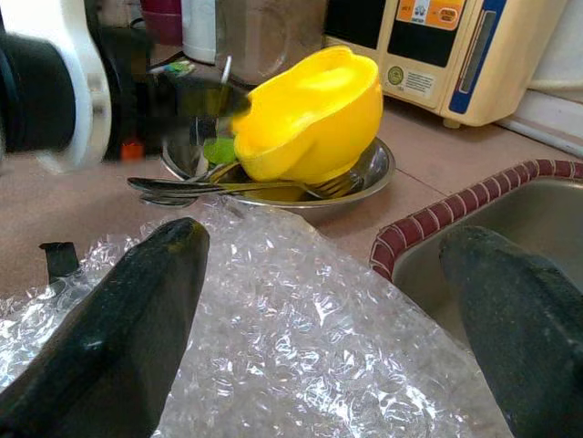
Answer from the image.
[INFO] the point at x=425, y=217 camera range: 252 millimetres
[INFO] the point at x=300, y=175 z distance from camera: 227 millimetres
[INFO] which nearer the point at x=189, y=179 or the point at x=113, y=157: the point at x=113, y=157
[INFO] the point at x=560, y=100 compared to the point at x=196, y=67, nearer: the point at x=560, y=100
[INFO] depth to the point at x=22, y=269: 178 millimetres
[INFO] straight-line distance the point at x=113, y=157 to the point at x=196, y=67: 386 millimetres
